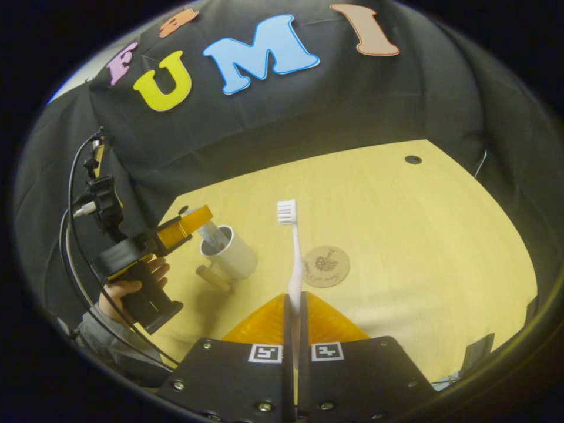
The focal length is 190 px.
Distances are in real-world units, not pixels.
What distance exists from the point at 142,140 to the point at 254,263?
0.916 metres

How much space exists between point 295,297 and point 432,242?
0.966 ft

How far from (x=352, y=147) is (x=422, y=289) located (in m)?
0.566

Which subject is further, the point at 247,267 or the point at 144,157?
the point at 144,157

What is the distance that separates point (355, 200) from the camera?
424 mm

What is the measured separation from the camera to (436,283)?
0.203m

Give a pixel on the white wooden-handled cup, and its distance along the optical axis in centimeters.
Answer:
[231,252], 30.3 centimeters

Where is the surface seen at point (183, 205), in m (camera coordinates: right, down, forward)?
(-0.430, -0.030, 0.749)

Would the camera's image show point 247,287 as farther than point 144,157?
No

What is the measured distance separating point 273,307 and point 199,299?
12.47 inches

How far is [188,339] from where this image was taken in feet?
0.860

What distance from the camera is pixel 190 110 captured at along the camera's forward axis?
59.8cm

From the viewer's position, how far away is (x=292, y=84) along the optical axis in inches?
18.89

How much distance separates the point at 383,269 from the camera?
266mm

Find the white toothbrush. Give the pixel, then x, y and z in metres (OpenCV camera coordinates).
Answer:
(296, 279), at (0.011, 0.063, 0.144)

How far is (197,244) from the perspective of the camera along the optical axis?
0.494 meters

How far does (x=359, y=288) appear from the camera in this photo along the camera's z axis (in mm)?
259

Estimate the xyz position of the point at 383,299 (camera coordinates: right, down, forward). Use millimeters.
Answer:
(151, 151, 228)

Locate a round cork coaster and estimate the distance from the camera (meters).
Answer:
(326, 266), 0.312 meters

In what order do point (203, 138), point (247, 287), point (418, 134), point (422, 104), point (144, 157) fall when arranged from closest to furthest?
point (247, 287), point (422, 104), point (418, 134), point (203, 138), point (144, 157)
